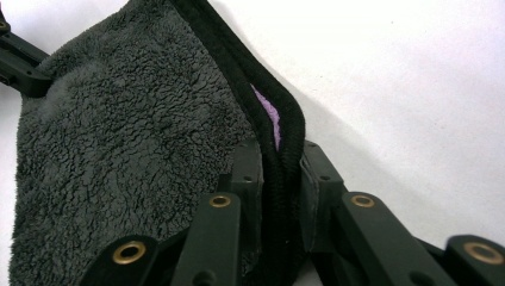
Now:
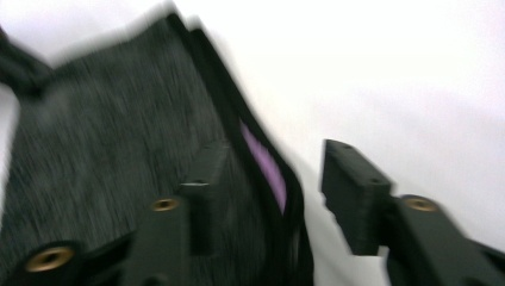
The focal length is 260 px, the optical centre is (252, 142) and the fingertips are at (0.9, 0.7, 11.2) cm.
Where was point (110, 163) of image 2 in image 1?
[119, 148]
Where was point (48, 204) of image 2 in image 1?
[61, 196]
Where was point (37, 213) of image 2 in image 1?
[52, 206]
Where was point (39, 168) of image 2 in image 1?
[50, 162]
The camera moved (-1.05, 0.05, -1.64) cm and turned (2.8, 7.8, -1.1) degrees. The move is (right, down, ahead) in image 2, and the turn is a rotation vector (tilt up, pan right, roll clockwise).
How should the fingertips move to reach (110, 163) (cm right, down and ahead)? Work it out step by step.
In image 1: (119, 148)
Lens distortion: small
Without the rotation = (119, 148) rotated by (-2.8, -7.8, 1.1) degrees = (70, 159)
Shift in x = 70 - 110 = -40 px
Pixels from centre = 70 - 252 = -182 px
Depth = (focal length * move right - pixels from centre * move ahead) / shift = (260 * (-1.05) - (-182) * (-1.64)) / (-40) = (-273 - 298.48) / (-40) = -571.48 / (-40) = 14.3 cm
Right of the camera = (x - centre x) * depth / focal length = (110 - 252) * 14.3 / 260 = -7.8 cm
Down from the camera = (y - centre y) * depth / focal length = (163 - 142) * 14.3 / 260 = 1.2 cm
From the fingertips = (right, down, depth) - fingertips = (-7.8, 1.2, 14.3) - (0.9, 0.7, 11.2) = (-8.7, 0.5, 3.1) cm
Between the fingers? no
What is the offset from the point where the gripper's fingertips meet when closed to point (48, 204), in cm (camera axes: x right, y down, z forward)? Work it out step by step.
In image 1: (61, 196)
Lens distortion: small
Without the rotation = (61, 196) rotated by (-2.8, -7.8, 1.1) degrees = (-4, 212)
Shift in x = -4 - 48 = -52 px
Pixels from centre = -4 - 252 = -256 px
Depth = (focal length * move right - pixels from centre * move ahead) / shift = (260 * (-1.05) - (-256) * (-1.64)) / (-52) = (-273 - 419.84) / (-52) = -692.84 / (-52) = 13.3 cm
Right of the camera ~ -10.6 cm
Down from the camera ~ 3.2 cm
From the fingertips = (right, down, depth) - fingertips = (-10.6, 3.2, 13.3) - (0.9, 0.7, 11.2) = (-11.5, 2.5, 2.1) cm
Between the fingers? no
